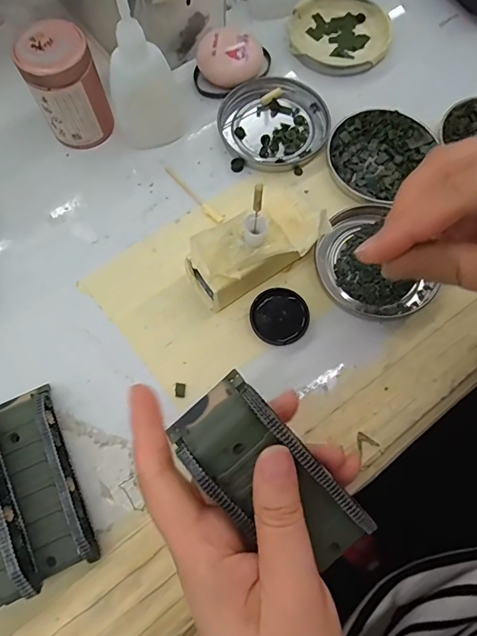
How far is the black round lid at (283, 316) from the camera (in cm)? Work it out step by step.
Edge pixels: (249, 316), (310, 316)
True size ≈ 3.8 cm
Apparent size = 310 - 249 = 61 px
Focal length ≈ 420 px
Depth = focal length · true size / apparent size = 420 · 3.8 / 61 = 26.2 cm
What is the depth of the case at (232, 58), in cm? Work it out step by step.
Edge pixels: (196, 61), (270, 61)
True size ≈ 5.6 cm
Apparent size = 270 - 196 = 74 px
Depth = focal length · true size / apparent size = 420 · 5.6 / 74 = 31.8 cm
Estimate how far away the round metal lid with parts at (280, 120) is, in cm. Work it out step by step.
Edge pixels: (216, 124), (330, 124)
True size ≈ 8.4 cm
Apparent size = 330 - 216 = 114 px
Depth = focal length · true size / apparent size = 420 · 8.4 / 114 = 30.9 cm
